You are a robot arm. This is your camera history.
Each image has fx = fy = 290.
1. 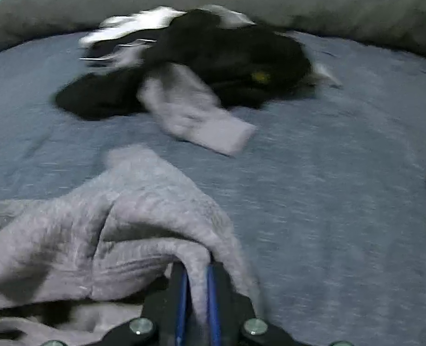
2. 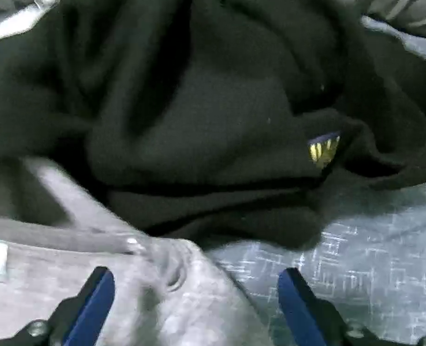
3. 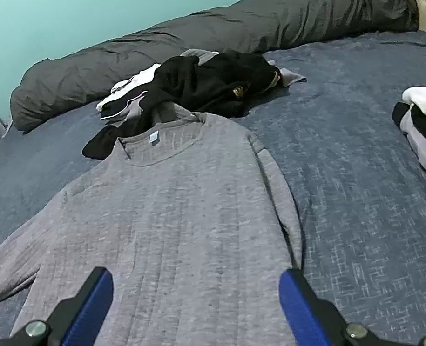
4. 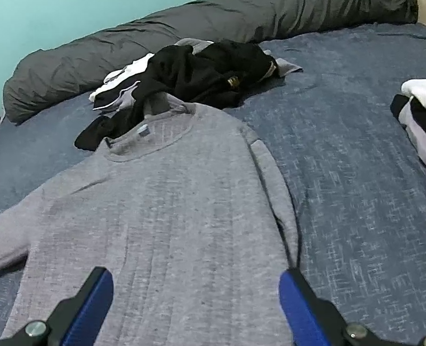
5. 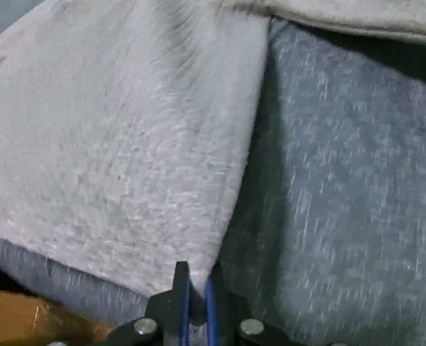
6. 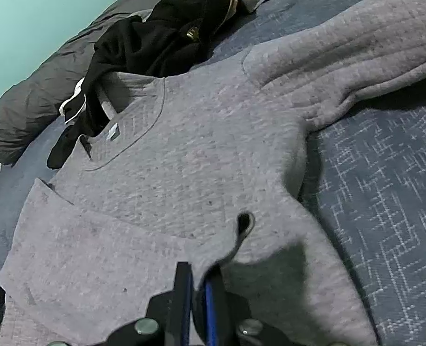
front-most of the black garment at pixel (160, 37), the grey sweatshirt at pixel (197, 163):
the grey sweatshirt
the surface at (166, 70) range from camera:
43 centimetres
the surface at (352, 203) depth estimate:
16 centimetres
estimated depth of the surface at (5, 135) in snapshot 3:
118 centimetres
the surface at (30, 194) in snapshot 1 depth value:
34 centimetres
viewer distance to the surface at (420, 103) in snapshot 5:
23 centimetres
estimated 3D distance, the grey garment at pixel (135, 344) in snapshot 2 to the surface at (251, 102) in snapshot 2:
13 centimetres
